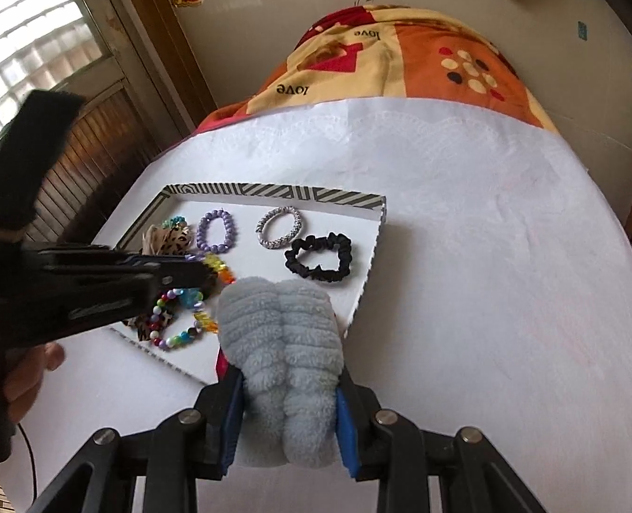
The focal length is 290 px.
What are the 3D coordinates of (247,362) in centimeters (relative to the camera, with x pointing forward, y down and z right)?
(9.8, 3.9, -2.5)

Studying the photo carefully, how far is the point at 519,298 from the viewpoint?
0.22m

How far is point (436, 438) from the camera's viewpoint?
2.73 inches

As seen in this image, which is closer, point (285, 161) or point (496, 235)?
point (496, 235)

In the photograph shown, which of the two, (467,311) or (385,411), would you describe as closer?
(385,411)

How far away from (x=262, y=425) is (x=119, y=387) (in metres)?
0.25

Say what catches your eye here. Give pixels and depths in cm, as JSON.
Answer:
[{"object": "fluffy pale grey ribbed scrunchie", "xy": [283, 343], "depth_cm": 10.2}, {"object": "white embossed tablecloth", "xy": [484, 273], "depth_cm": 24.8}]

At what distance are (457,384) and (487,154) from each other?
0.28m

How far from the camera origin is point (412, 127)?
1.113ft

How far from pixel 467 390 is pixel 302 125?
0.38 metres

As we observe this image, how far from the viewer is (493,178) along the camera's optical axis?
0.30 m

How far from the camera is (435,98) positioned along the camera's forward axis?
1.120ft

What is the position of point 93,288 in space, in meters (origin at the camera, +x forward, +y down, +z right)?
(0.084, 0.010, -0.083)

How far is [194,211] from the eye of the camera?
0.39 m

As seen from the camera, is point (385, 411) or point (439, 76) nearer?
point (385, 411)

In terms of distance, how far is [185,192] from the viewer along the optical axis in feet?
1.30

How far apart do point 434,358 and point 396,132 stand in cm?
27.6

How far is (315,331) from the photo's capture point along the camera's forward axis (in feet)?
0.34
